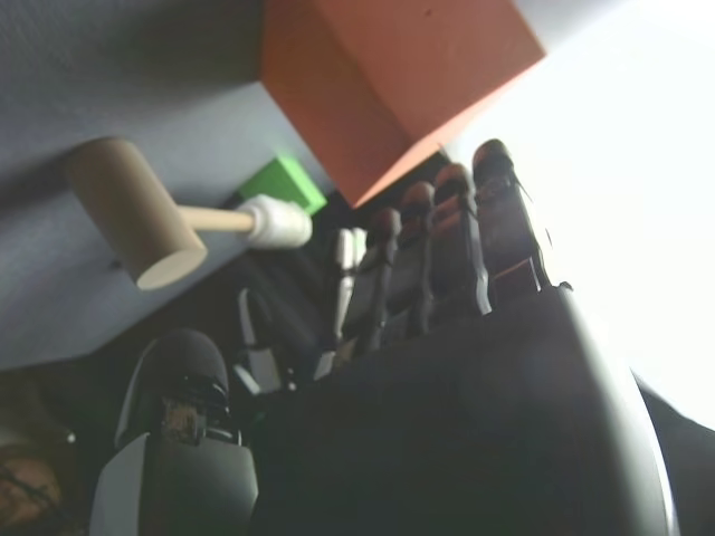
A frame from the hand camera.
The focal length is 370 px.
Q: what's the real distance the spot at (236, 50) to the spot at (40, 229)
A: I'd say 165 mm.
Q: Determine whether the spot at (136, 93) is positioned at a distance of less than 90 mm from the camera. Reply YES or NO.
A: NO.
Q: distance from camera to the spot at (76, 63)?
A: Depth: 142 mm.
